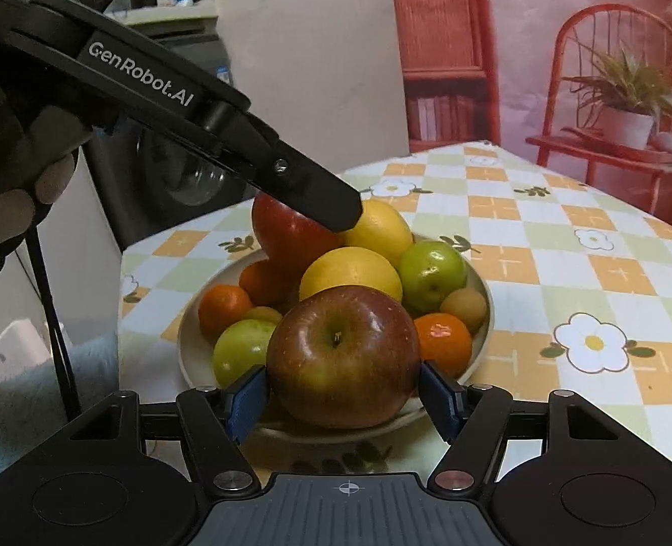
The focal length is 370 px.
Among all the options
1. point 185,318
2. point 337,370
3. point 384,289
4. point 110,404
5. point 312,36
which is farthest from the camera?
point 312,36

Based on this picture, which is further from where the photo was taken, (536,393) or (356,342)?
(536,393)

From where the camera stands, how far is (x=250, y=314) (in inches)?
8.88

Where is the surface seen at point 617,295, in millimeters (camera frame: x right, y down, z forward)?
(216, 16, 230)

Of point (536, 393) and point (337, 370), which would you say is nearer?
point (337, 370)

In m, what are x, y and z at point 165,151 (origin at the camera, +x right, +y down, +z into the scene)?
(-0.565, -0.403, 1.111)

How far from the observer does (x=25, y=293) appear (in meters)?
0.637

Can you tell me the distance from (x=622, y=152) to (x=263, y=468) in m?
0.922

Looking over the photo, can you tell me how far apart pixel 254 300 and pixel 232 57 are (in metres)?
1.221

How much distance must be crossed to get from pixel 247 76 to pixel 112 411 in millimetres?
1329

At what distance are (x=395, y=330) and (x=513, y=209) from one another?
300 millimetres

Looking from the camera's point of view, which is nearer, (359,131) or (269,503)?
(269,503)

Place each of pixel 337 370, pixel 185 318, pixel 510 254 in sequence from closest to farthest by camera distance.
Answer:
pixel 337 370 → pixel 185 318 → pixel 510 254

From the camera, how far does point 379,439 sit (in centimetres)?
17.4

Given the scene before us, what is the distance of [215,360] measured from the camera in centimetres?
18.2

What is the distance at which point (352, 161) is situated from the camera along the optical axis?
122.2 cm

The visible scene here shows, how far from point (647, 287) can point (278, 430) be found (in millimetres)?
296

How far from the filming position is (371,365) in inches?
4.77

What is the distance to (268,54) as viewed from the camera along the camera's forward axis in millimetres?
1099

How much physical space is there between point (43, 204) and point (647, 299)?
38.3 centimetres

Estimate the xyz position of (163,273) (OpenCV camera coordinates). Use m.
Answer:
(-0.172, 0.000, 0.347)

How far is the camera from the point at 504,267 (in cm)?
28.1

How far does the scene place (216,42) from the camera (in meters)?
1.071
